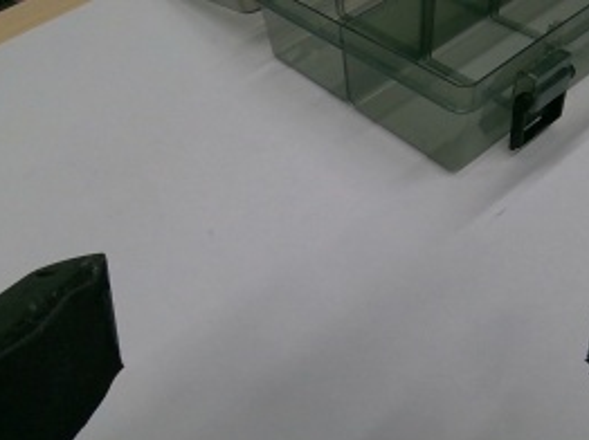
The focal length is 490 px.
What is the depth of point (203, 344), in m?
0.167
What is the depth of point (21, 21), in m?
0.360
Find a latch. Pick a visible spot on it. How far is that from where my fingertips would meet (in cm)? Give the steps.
Where the fingertips would meet: pixel (362, 278), depth ≈ 11.2 cm
Latch: pixel (542, 84), depth ≈ 17.3 cm
Ahead = object depth - fingertip depth = 17.3 - 11.2 = 6.1 cm
Right of the fingertips ≈ 7.0 cm
Down from the fingertips ≈ -6.8 cm
Distance = √(ahead² + right² + down²) = √(6.1² + 7.0² + (-6.8)²) = 11.5 cm
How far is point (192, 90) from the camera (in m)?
0.250
